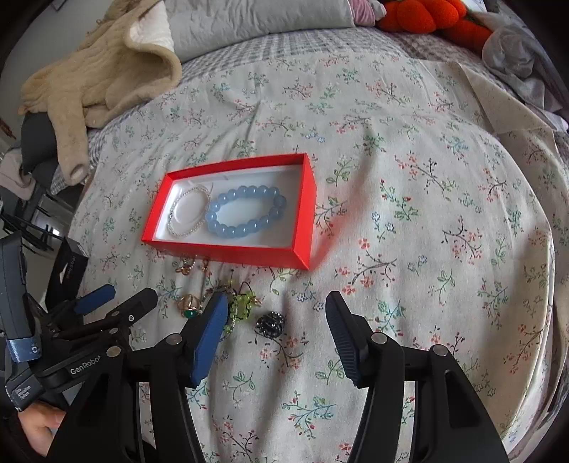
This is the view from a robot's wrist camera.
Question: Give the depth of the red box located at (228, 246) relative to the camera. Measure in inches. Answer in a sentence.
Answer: Its depth is about 6.9 in.

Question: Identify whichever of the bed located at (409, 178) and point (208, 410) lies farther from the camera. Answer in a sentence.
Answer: The bed located at (409, 178), it's more distant.

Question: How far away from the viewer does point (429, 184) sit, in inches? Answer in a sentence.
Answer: It's about 7.9 in away.

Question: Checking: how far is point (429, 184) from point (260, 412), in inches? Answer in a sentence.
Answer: It comes to 11.6 in.

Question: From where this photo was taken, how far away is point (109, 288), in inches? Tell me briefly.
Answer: Estimated at 8.2 in.

